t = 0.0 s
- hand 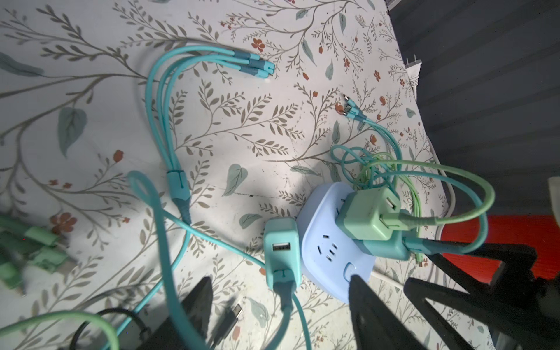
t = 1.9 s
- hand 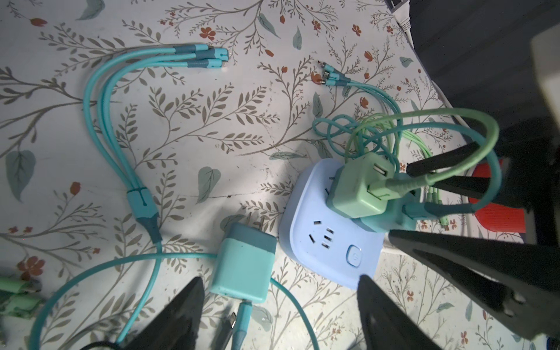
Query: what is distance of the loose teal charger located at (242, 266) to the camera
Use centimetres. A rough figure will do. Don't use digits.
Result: Fourteen centimetres
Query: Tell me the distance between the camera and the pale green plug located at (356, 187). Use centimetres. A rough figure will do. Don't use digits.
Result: Fourteen centimetres
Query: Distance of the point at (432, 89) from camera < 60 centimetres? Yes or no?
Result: Yes
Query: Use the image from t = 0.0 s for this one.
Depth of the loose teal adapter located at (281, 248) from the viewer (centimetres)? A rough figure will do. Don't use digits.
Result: Fourteen centimetres
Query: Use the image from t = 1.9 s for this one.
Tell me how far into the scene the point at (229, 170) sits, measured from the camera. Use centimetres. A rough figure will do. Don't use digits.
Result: Eighteen centimetres
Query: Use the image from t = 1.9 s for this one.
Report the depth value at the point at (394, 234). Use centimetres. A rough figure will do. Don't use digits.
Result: Fourteen centimetres
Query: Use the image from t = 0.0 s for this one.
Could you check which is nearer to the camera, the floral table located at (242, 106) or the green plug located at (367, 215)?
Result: The green plug
